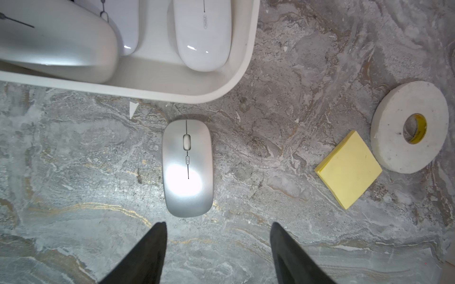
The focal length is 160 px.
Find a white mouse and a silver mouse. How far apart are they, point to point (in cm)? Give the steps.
White mouse: pixel (202, 18), depth ≈ 15.1 cm
Silver mouse: pixel (187, 141), depth ≈ 17.4 cm
Difference in the image plane ≈ 11.1 cm
Depth difference = 17.4 - 15.1 = 2.3 cm
Total distance = sqrt(difference in the image plane^2 + depth difference^2) = sqrt(11.1^2 + 2.3^2) = 11.3 cm
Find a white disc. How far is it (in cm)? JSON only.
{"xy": [402, 160], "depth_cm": 23.2}
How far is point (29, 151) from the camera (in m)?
0.173
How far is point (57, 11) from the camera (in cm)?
11.9
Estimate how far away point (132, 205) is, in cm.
19.5
